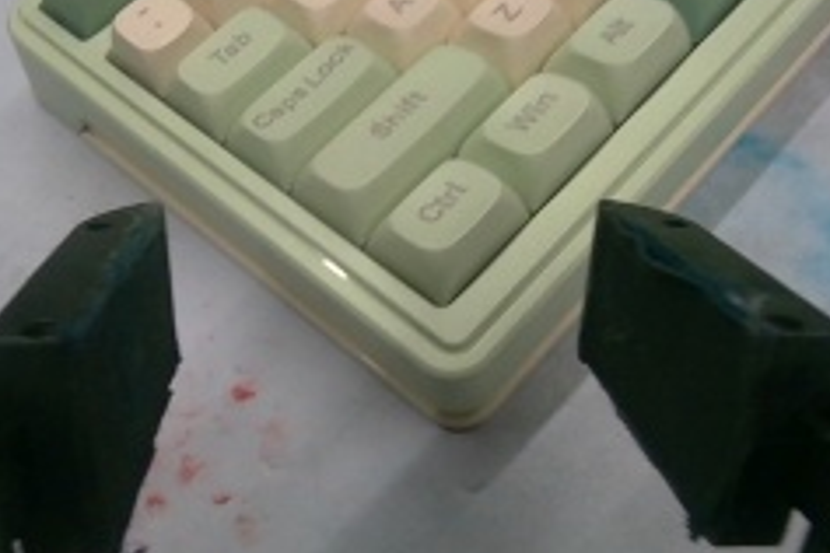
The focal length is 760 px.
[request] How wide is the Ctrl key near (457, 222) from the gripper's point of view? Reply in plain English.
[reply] The physical width of the Ctrl key near (457, 222) comes out to 2 centimetres.
